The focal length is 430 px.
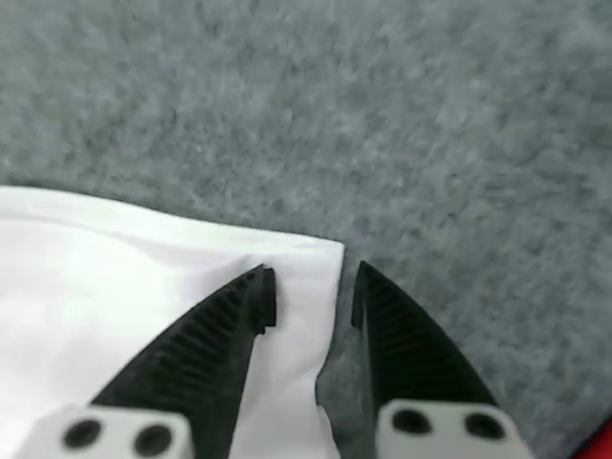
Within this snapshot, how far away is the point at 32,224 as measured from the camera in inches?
4.66

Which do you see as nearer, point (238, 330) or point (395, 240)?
point (238, 330)

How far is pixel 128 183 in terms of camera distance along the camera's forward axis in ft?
0.391

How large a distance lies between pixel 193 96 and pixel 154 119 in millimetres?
12

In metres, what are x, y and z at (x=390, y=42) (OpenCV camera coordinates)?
(0.025, -0.050, 0.120)

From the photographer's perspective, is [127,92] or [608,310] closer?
[127,92]

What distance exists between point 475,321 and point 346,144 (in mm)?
68

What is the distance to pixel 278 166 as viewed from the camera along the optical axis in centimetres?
12.2

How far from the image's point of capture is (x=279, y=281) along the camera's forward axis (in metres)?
0.126

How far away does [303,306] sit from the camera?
128 millimetres

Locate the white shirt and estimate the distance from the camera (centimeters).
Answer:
[143, 276], 12.3 centimeters

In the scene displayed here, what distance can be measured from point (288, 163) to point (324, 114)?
17 millimetres

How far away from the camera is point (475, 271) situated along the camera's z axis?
0.133 m

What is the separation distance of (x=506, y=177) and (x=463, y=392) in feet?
0.236

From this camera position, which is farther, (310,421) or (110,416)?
(310,421)

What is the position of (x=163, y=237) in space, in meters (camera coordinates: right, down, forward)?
(-0.038, 0.004, 0.122)

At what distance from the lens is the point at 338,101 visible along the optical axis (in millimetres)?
121

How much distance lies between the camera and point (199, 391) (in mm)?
85
